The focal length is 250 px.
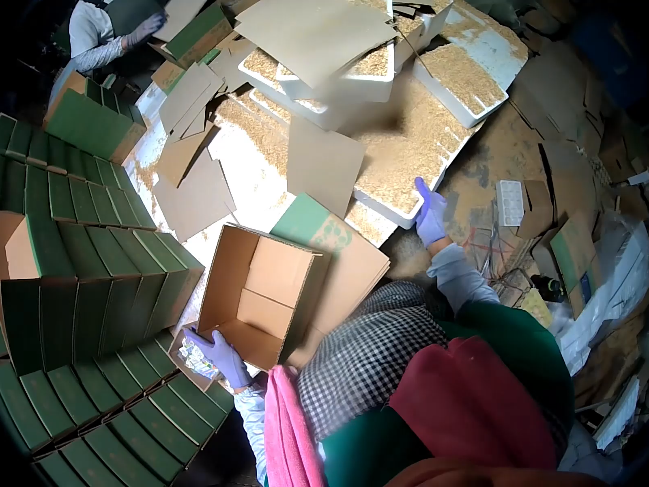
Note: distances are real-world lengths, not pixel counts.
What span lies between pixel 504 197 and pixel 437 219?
1.26 meters

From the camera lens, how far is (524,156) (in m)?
1.32

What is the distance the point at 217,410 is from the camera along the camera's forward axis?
1.917ft

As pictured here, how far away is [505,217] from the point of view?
128.0cm

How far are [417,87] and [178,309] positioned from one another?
98.6 centimetres

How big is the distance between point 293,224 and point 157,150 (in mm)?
658

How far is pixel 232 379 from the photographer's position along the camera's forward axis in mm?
393

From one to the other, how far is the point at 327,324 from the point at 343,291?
0.09 meters

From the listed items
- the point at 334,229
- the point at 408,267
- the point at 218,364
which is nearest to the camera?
the point at 218,364

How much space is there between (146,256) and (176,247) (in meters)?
0.17

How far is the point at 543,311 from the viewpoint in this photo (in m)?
0.95

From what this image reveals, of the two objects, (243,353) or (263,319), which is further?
(263,319)

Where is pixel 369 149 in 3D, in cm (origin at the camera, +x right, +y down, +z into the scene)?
(10.7, -22.4, 56.0)

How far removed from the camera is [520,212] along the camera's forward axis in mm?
1266

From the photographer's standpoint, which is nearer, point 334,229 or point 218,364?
point 218,364

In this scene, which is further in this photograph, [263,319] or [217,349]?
[263,319]

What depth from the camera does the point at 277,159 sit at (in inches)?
26.83

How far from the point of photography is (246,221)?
27.25 inches

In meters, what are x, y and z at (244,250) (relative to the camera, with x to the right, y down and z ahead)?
(-0.190, 0.017, 0.573)

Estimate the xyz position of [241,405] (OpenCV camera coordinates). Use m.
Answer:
(-0.156, 0.297, 0.369)

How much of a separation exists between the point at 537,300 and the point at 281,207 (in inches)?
51.82

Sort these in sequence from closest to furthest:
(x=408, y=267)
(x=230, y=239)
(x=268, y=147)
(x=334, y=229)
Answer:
(x=230, y=239) → (x=334, y=229) → (x=268, y=147) → (x=408, y=267)

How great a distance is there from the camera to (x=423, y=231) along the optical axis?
47.9cm
